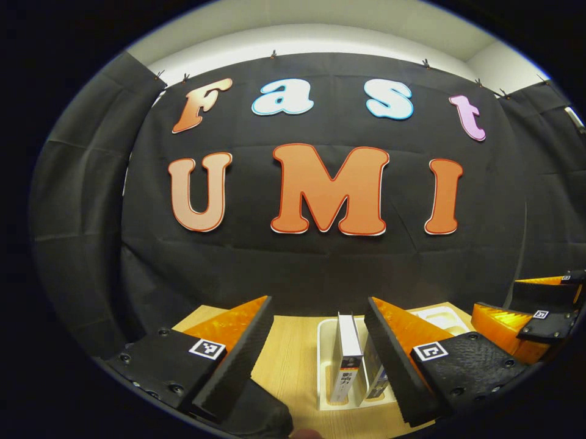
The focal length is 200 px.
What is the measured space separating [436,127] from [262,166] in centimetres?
38.4

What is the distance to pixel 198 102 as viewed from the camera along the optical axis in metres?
0.35

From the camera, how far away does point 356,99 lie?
1.015ft

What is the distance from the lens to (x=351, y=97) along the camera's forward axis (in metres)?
0.31

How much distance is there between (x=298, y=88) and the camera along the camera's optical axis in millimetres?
317

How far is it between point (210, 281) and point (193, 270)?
53 mm

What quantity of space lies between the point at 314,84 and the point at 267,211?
31.9cm

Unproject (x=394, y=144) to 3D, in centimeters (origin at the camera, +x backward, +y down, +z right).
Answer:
(-31.4, -16.6, 18.9)

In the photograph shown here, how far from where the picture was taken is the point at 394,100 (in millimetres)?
294

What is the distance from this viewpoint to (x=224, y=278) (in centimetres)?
40.5

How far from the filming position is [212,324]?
9.3 centimetres

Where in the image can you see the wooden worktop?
[289,360]

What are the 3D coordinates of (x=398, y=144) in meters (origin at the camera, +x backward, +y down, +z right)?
(-0.313, -0.168, 0.199)

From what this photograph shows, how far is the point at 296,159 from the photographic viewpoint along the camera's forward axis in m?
0.34

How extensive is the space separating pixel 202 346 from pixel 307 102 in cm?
41.7
